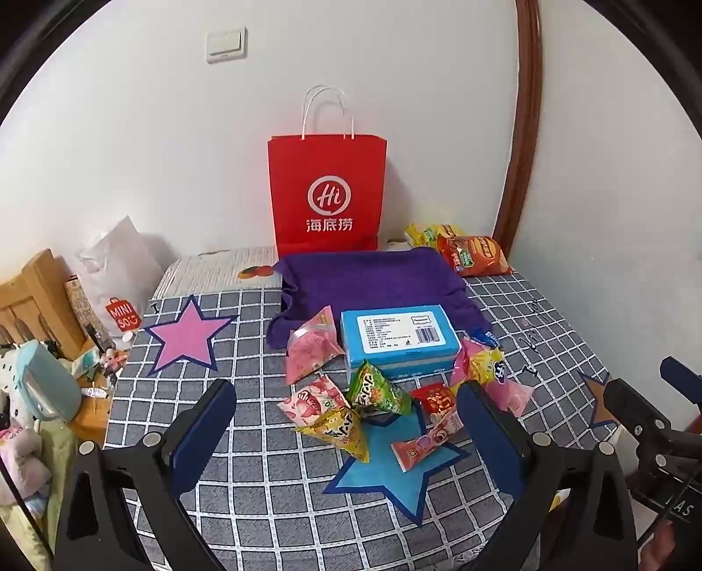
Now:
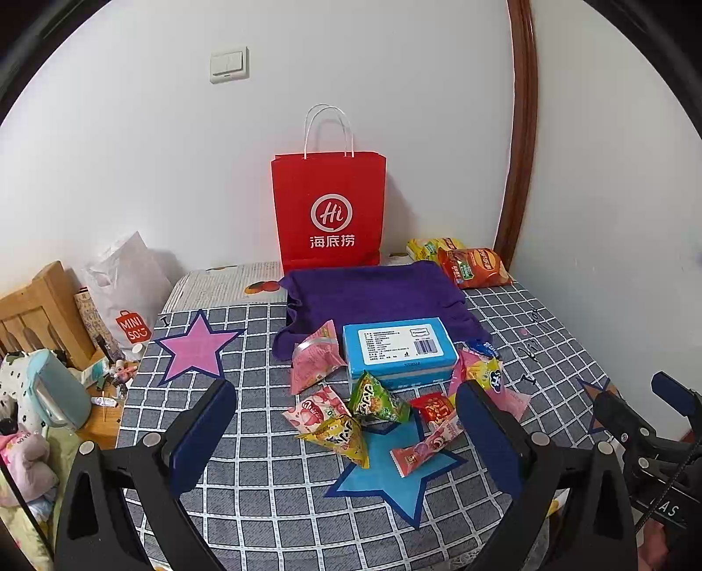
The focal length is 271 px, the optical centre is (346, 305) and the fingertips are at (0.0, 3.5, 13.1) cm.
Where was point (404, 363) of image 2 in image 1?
[405, 352]
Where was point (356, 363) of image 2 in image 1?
[355, 351]
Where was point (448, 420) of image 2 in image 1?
[451, 412]
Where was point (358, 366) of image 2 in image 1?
[358, 355]
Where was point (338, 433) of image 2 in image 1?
[338, 427]
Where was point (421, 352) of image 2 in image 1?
[423, 341]
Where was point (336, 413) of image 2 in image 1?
[334, 404]
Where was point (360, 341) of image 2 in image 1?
[360, 328]
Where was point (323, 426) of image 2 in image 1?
[321, 418]
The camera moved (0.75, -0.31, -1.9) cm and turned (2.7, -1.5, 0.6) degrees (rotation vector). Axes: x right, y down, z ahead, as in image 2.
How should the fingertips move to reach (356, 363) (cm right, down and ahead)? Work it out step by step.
Match in image 1: (355, 351)
Lens distortion: small
With the camera's turn undone = (355, 351) rotated by (-2.7, 1.5, -0.6) degrees = (363, 364)
Parallax in x = 363 - 356 = 7 px, too small to triangulate
Estimated depth ≈ 34.5 cm
Right of the camera = (x - centre x) × depth / focal length = (356 - 346) × 34.5 / 271 = 1.3 cm
Down from the camera = (y - centre y) × depth / focal length = (363 - 305) × 34.5 / 271 = 7.4 cm
From the fingertips = (right, down, depth) - fingertips = (1.3, 7.4, 34.5) - (0.0, 3.5, 13.1) = (1.3, 3.9, 21.4) cm
Between the fingers? no
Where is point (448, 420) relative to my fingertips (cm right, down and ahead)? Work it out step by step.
Match in image 1: (451, 412)
Lens distortion: large, but it has little effect on this depth
With the camera's turn undone = (451, 412) rotated by (-2.7, 1.5, -0.6) degrees = (463, 427)
Parallax in x = 463 - 448 = 15 px
Pixels from centre = 463 - 346 = 117 px
Depth = (focal length × move right - pixels from centre × move ahead) / parallax = (271 × 0.75 - 117 × (-1.9)) / 15 = (203.25 - (-222.3)) / 15 = 425.55 / 15 = 28.4 cm
Right of the camera ≈ 12.1 cm
Down from the camera ≈ 13.7 cm
From the fingertips = (right, down, depth) - fingertips = (12.1, 13.7, 28.4) - (0.0, 3.5, 13.1) = (12.1, 10.2, 15.3) cm
Between the fingers? no
